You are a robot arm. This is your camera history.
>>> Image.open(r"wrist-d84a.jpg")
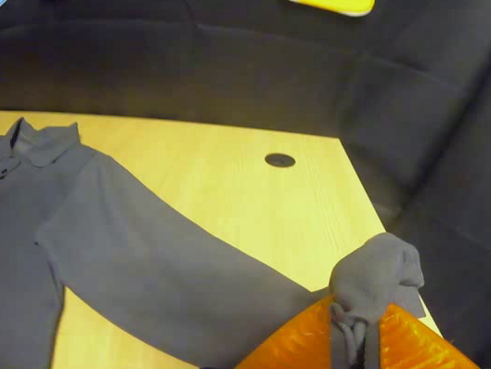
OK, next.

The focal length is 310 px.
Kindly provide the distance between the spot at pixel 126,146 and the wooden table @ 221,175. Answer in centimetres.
roughly 20.9 centimetres
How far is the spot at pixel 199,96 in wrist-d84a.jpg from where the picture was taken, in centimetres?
roughly 57.0 centimetres
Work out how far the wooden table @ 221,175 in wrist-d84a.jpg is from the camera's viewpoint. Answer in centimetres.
roughly 45.5 centimetres
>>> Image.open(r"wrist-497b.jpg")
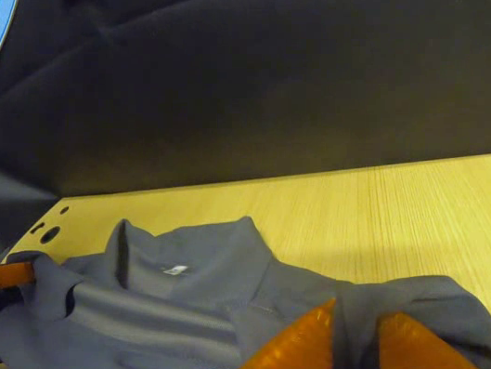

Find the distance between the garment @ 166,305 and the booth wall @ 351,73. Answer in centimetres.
roughly 27.5 centimetres
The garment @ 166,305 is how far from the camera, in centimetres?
roughly 22.4 centimetres
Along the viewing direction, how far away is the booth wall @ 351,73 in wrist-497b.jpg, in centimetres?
roughly 23.6 centimetres
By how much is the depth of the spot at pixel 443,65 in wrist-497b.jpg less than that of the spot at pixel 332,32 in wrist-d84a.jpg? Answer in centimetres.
24.3 centimetres
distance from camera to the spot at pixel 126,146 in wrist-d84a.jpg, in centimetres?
roughly 52.0 centimetres
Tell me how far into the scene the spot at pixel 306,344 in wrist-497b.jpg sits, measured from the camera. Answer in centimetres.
roughly 9.6 centimetres
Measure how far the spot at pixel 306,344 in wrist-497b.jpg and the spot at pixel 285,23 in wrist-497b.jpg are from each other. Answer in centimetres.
roughly 24.9 centimetres
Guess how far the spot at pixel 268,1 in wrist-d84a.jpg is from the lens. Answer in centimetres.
roughly 41.0 centimetres
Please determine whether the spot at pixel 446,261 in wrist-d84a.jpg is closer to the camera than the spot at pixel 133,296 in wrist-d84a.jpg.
no
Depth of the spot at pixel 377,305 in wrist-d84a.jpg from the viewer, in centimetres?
roughly 11.3 centimetres
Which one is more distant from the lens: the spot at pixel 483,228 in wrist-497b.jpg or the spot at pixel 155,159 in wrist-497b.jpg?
the spot at pixel 155,159 in wrist-497b.jpg
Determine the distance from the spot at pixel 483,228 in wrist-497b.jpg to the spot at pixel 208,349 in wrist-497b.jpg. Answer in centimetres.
roughly 23.9 centimetres
